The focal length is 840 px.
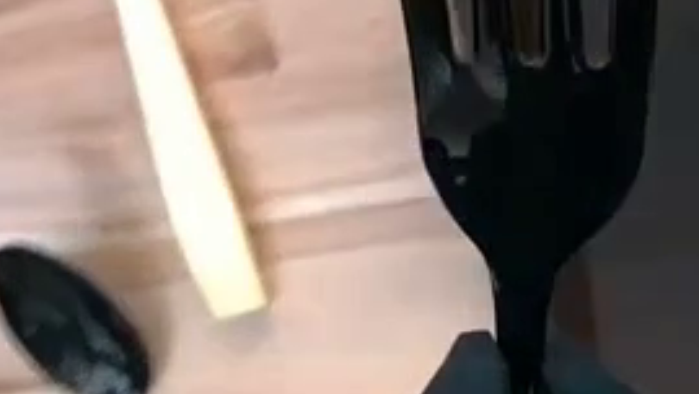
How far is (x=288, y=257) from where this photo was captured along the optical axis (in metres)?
0.263

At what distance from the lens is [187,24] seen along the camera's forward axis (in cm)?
26.0

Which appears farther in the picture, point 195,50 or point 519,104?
point 195,50

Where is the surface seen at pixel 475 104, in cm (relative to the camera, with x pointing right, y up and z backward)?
(1.6, 1.2, -10.5)

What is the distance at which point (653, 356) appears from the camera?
0.238m

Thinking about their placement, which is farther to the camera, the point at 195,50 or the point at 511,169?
the point at 195,50

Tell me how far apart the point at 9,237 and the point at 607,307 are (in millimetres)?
193

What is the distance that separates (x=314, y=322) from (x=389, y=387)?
0.102 feet

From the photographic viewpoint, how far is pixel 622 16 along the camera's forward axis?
3.99 inches

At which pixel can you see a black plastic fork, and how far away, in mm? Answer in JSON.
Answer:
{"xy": [516, 45], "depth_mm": 103}

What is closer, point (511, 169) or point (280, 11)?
point (511, 169)

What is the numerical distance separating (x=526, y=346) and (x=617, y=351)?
157 mm

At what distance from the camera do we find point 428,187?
249 mm

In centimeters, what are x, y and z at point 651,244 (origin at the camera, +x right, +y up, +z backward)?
(8.7, -1.4, -23.3)

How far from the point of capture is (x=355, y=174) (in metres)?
0.254

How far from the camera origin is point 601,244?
0.237 metres

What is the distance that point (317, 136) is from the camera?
0.836 feet

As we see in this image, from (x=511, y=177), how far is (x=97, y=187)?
0.652 ft
